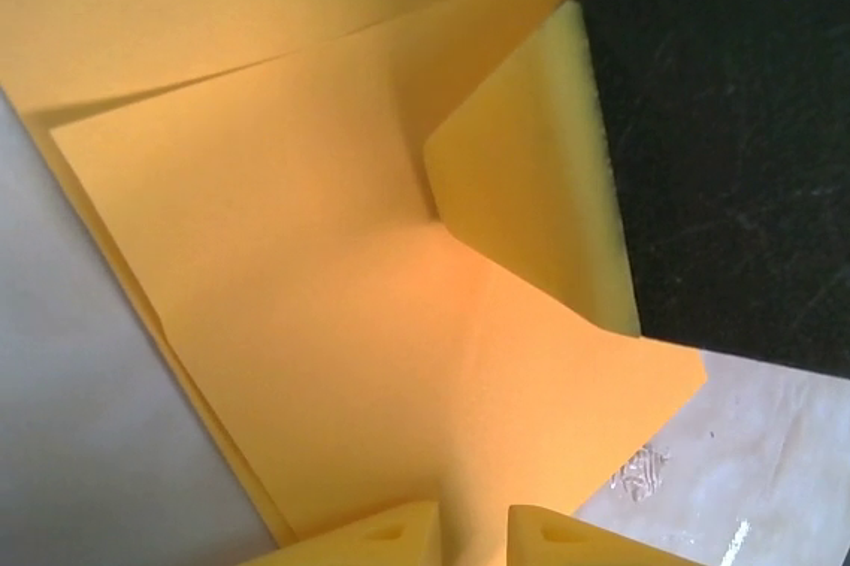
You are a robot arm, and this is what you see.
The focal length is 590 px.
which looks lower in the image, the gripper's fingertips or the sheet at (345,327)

the gripper's fingertips

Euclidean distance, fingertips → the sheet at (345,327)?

38 mm

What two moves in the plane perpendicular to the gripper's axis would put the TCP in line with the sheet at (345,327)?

left: 19 mm; up: 33 mm

